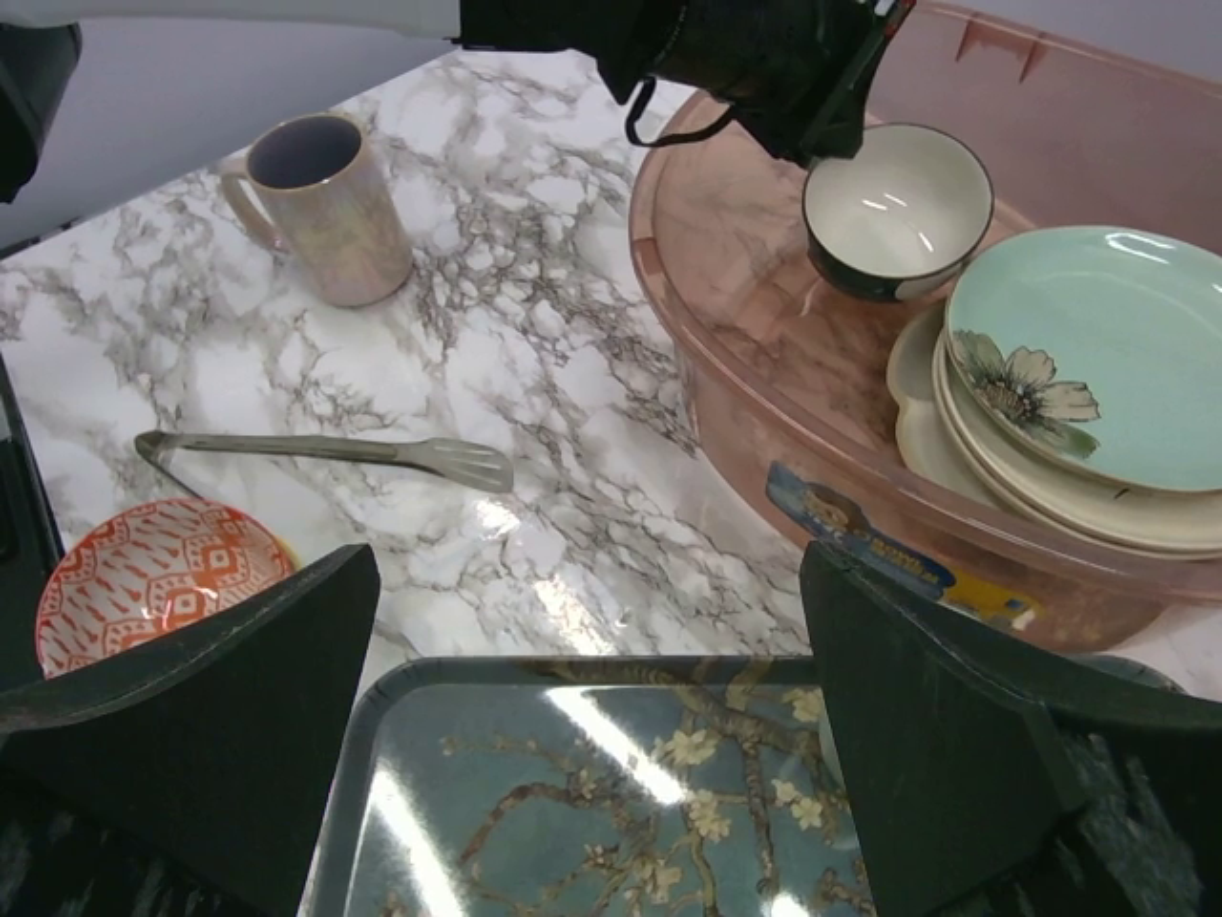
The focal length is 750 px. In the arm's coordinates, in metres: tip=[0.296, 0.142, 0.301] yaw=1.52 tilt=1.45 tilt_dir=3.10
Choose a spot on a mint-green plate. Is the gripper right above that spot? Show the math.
Mint-green plate: pixel (1083, 329)
Where the gripper would land: (641, 799)
Error right in the image ≈ 0.273 m
Error up in the image ≈ 0.240 m
Image right, in the arm's axes = (cos(yaw), sin(yaw)) = (cos(1.52), sin(1.52)) = (0.051, 0.999)
Image up, in the arm's axes = (-sin(yaw), cos(yaw)) = (-0.999, 0.051)
Move = error right × image right + error up × image up = 0.273 × (0.051, 0.999) + 0.240 × (-0.999, 0.051) = (-0.226, 0.285) m
Target = tip + move = (0.296, 0.142) + (-0.226, 0.285) = (0.070, 0.427) m
Length of the move = √((-0.226)² + 0.285²) = 0.364 m
Lined up (within 0.02 m)? 0.364 ≥ 0.02, so no
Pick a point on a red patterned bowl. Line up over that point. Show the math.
Red patterned bowl: pixel (167, 564)
Where the gripper would land: (641, 799)
Error right in the image ≈ -0.256 m
Error up in the image ≈ 0.114 m
Image right, in the arm's axes = (cos(yaw), sin(yaw)) = (cos(1.52), sin(1.52)) = (0.051, 0.999)
Image up, in the arm's axes = (-sin(yaw), cos(yaw)) = (-0.999, 0.051)
Move = error right × image right + error up × image up = -0.256 × (0.051, 0.999) + 0.114 × (-0.999, 0.051) = (-0.127, -0.250) m
Target = tip + move = (0.296, 0.142) + (-0.127, -0.250) = (0.169, -0.108) m
Length of the move = √((-0.127)² + (-0.250)²) = 0.280 m
Lined up before moving (within 0.02 m)? 0.280 ≥ 0.02, so no
